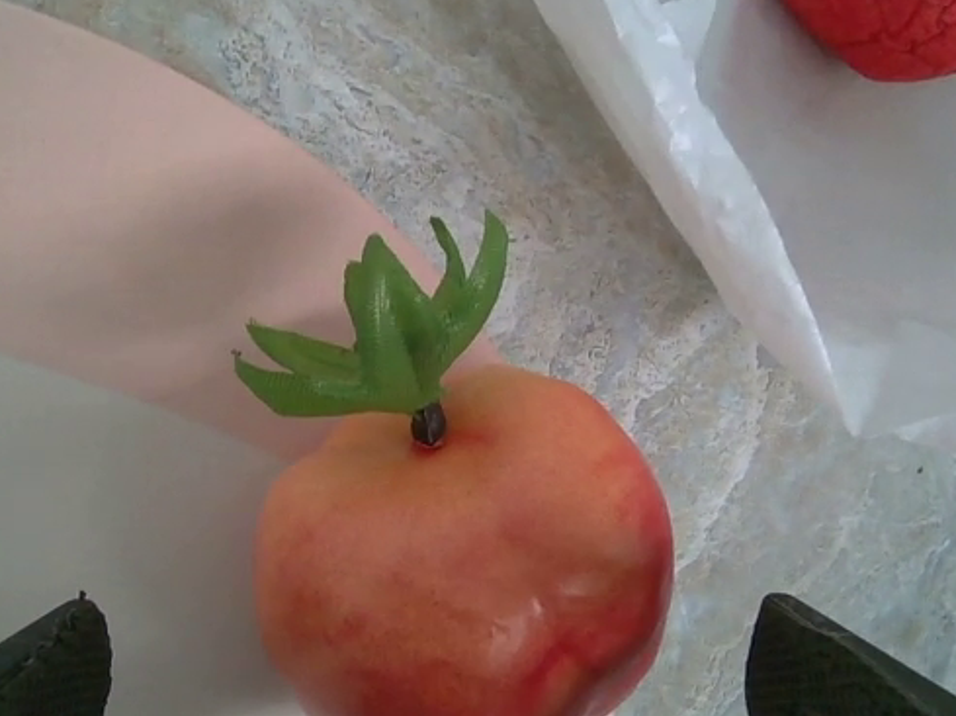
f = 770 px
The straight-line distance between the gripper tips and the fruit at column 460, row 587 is 1.4 cm.
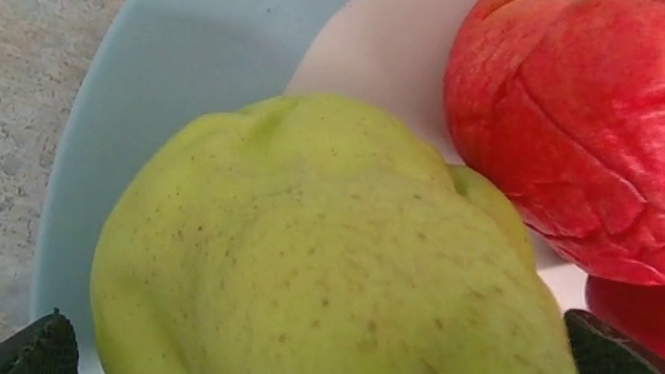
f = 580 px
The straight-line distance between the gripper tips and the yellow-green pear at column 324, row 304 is 3.7 cm.
